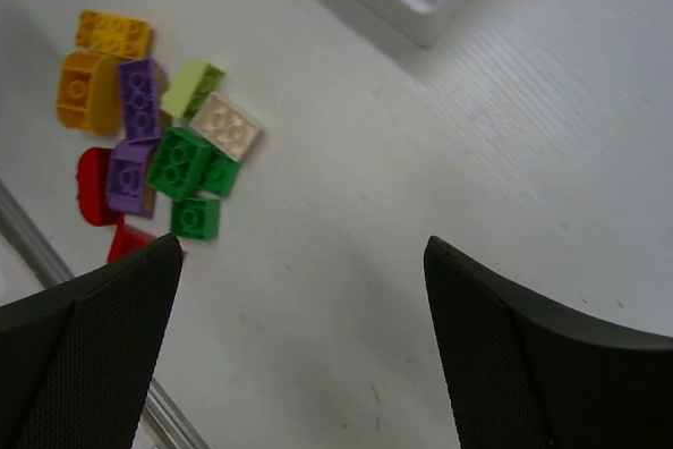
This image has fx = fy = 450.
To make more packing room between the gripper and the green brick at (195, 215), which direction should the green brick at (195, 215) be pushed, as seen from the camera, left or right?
left
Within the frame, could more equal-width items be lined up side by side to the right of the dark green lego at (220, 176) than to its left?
yes
